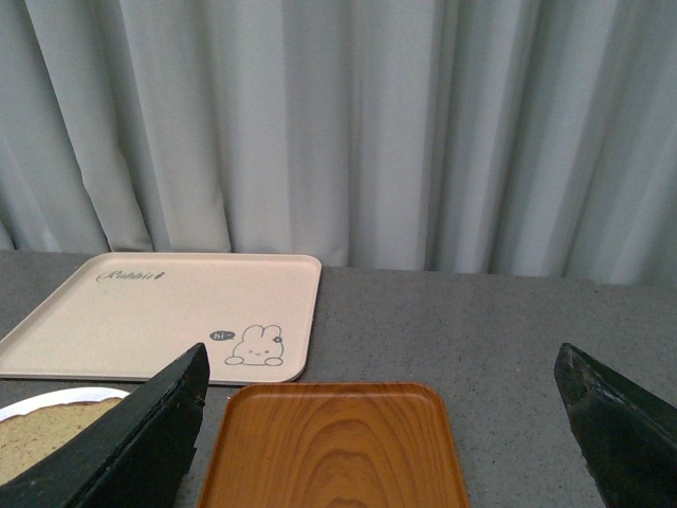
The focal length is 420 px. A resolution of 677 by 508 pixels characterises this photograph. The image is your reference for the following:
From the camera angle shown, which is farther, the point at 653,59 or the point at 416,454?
the point at 653,59

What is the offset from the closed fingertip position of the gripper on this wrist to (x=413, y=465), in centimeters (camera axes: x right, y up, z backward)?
(6.0, -16.6, -28.2)

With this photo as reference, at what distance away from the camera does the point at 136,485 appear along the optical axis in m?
0.071

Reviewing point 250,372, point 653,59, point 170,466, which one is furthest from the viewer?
point 653,59

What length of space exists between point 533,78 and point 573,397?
0.587 m

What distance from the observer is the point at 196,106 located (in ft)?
1.859

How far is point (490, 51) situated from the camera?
1.747 feet

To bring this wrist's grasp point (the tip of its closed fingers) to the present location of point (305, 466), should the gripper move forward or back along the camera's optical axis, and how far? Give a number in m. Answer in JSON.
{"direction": "forward", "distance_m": 0.284}

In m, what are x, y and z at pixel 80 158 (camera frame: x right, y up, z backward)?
(-0.369, 0.144, -0.597)

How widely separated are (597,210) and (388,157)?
33.5 centimetres

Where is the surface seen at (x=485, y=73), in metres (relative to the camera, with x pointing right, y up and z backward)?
(0.191, 0.242, -0.547)

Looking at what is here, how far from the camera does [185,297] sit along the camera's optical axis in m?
0.615

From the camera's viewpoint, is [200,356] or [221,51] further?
[221,51]

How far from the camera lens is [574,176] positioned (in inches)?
23.25

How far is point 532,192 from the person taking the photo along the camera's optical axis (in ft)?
2.039

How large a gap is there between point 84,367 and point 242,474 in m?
0.258

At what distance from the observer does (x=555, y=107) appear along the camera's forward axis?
560 mm

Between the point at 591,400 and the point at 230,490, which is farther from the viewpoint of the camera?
the point at 230,490

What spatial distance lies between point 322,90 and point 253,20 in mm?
114

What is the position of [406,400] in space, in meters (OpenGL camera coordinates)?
(0.072, -0.150, -0.447)

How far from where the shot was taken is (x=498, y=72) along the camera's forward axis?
0.536m

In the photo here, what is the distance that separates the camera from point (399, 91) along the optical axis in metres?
0.548

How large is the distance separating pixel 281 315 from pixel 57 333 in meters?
0.295

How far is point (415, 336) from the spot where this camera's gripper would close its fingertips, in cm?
45.9

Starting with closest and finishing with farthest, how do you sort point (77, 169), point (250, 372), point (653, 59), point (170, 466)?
point (170, 466)
point (250, 372)
point (653, 59)
point (77, 169)

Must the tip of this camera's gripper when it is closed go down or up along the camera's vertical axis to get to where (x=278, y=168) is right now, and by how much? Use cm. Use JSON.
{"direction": "up", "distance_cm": 15.2}

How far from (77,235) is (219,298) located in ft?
0.963
